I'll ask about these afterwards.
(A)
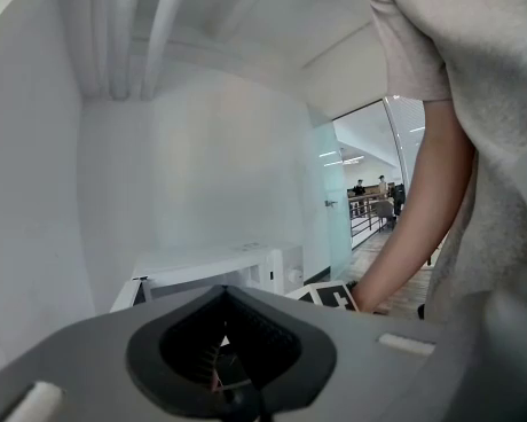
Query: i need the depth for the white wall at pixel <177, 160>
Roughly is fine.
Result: About 1.1 metres.
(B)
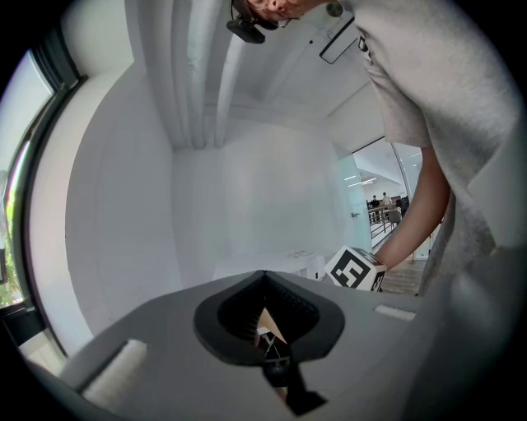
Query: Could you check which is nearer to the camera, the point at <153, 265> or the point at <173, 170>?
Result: The point at <153, 265>.
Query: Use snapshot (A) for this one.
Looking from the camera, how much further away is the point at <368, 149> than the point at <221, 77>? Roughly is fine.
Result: About 2.2 metres.
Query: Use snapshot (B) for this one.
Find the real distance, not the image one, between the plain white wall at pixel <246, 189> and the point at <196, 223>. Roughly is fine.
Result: About 0.6 metres.
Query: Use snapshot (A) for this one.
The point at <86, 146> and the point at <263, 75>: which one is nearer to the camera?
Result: The point at <86, 146>.
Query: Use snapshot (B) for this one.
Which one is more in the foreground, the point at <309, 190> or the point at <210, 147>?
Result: The point at <210, 147>.
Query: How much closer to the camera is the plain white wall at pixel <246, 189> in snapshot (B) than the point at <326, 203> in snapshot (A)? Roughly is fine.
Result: 0.9 metres.
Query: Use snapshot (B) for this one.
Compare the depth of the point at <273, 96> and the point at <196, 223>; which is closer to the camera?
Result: The point at <196, 223>.
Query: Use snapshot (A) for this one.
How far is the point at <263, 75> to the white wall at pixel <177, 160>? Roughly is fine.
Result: About 1.4 metres.
